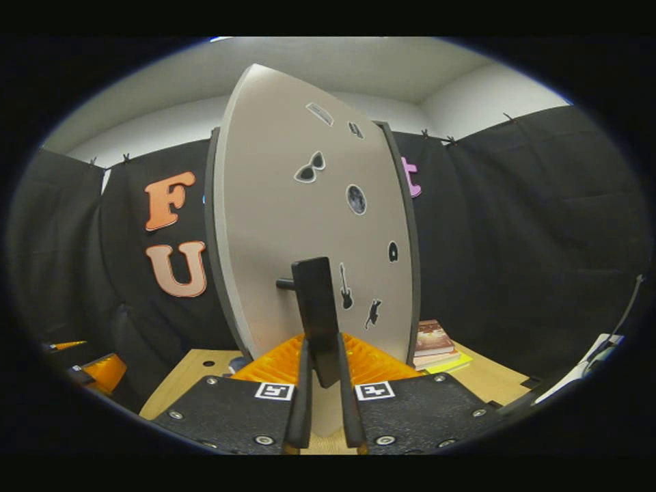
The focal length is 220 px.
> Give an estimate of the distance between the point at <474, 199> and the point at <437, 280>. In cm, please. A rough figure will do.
46
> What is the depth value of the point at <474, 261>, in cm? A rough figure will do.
84
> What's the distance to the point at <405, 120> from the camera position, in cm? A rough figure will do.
145
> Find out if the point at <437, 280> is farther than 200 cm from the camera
no
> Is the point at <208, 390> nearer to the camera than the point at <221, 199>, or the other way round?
point at <208, 390>
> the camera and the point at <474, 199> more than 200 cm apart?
no
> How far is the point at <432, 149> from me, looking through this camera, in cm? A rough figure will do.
88
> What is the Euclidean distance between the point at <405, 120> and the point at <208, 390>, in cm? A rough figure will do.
201
